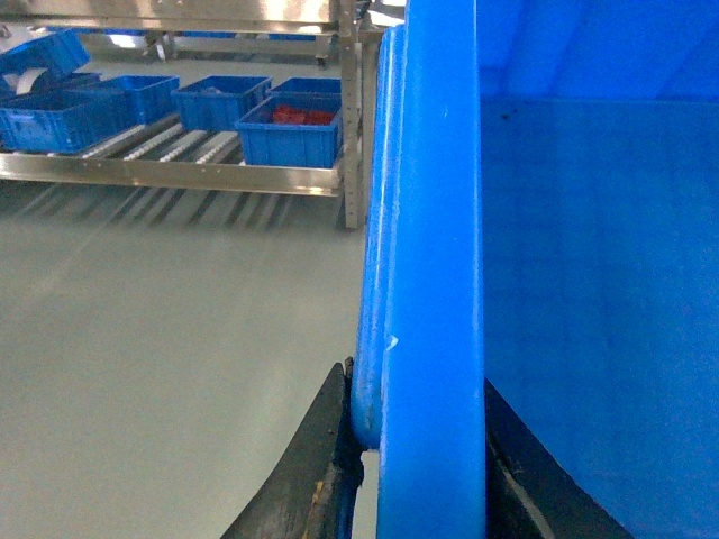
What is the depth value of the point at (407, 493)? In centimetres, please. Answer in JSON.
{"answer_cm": 6.2}
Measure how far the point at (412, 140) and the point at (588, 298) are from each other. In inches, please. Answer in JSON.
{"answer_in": 7.6}
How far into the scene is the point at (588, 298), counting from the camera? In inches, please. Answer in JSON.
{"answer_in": 9.4}
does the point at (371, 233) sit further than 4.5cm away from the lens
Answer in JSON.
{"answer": true}
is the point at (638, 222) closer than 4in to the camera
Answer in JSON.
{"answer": false}
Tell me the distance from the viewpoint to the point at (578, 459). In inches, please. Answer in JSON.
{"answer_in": 8.2}
